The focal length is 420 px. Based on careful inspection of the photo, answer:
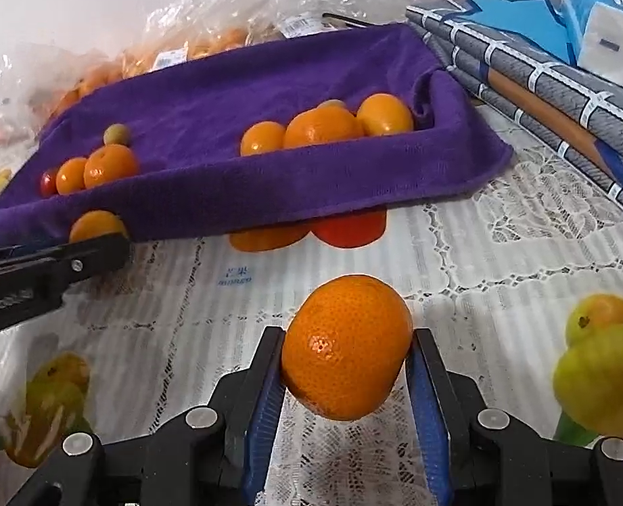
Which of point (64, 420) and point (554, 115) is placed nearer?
point (64, 420)

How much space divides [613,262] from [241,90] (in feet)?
1.076

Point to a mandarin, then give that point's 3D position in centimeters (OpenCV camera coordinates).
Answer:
[348, 346], at (0.9, 2.3, 9.9)

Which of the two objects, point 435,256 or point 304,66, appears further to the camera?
point 304,66

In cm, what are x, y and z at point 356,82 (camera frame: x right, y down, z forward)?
(3.4, -13.4, 30.8)

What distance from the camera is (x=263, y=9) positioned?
1.379 feet

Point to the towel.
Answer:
[232,105]

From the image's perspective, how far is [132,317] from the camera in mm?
195

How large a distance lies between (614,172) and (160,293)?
239mm

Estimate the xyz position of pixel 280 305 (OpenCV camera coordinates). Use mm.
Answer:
(-14, 23, 182)

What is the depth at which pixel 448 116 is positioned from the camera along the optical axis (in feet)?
0.669

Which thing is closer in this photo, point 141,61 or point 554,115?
point 554,115

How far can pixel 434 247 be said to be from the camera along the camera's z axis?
18.6 cm

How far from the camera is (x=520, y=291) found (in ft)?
0.515

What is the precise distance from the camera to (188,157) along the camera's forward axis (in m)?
0.286

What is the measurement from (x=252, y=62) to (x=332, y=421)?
1.077 ft

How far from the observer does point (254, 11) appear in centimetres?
42.5

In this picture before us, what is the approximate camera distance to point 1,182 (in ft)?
1.220

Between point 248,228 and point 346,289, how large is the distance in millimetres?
124
